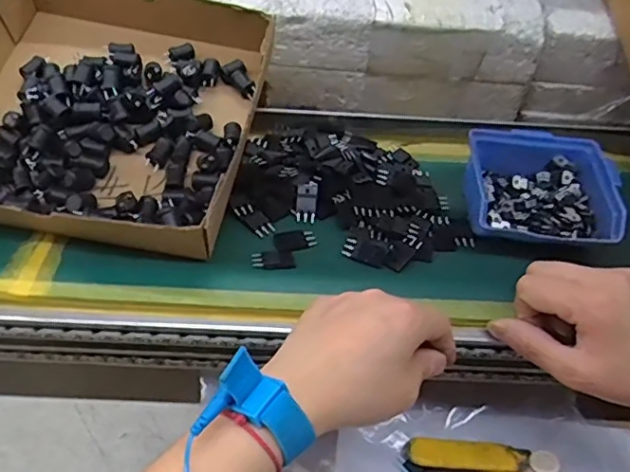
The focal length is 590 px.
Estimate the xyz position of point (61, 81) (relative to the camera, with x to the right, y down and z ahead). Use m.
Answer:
(-0.203, -0.123, 0.465)

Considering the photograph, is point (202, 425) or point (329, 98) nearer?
point (202, 425)

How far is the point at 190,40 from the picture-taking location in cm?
51.9

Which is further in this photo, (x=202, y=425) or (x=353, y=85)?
(x=353, y=85)

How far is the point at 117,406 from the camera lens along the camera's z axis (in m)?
0.46

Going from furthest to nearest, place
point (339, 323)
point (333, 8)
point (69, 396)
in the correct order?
1. point (333, 8)
2. point (69, 396)
3. point (339, 323)

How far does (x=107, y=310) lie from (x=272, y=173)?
16.2 centimetres

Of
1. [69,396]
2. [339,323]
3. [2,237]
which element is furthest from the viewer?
[69,396]

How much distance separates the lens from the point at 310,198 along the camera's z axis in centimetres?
45.4

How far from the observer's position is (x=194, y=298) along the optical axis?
1.277ft

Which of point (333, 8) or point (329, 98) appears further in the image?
point (329, 98)

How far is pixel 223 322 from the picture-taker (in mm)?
386

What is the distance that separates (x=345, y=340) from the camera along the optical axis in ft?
1.03

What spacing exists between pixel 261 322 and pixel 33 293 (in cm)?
14.8

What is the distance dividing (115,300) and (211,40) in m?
0.26

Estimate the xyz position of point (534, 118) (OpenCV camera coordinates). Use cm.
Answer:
(23.4, -12.5, 64.4)

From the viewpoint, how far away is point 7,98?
474mm

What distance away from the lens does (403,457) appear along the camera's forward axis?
1.437ft

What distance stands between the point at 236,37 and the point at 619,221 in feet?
1.09

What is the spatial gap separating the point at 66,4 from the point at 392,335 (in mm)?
425

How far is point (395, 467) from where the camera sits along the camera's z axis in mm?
433

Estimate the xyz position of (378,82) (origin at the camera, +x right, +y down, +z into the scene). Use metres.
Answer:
(0.063, -0.153, 0.596)

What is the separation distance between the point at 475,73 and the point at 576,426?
1.073 feet
